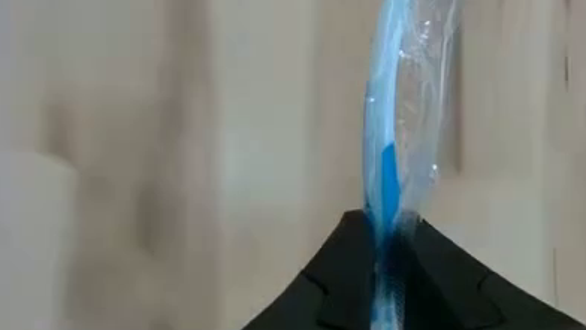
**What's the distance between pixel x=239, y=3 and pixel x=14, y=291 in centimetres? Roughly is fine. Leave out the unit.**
14

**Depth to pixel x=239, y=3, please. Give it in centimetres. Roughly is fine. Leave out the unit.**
18

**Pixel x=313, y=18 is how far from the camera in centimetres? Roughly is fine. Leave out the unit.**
18

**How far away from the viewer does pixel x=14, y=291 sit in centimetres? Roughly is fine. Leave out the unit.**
19

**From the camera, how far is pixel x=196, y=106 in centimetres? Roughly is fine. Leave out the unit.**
19

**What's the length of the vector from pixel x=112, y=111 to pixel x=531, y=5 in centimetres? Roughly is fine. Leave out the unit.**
16

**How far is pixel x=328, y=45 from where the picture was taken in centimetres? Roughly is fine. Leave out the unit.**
18

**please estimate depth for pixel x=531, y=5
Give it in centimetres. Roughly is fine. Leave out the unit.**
17

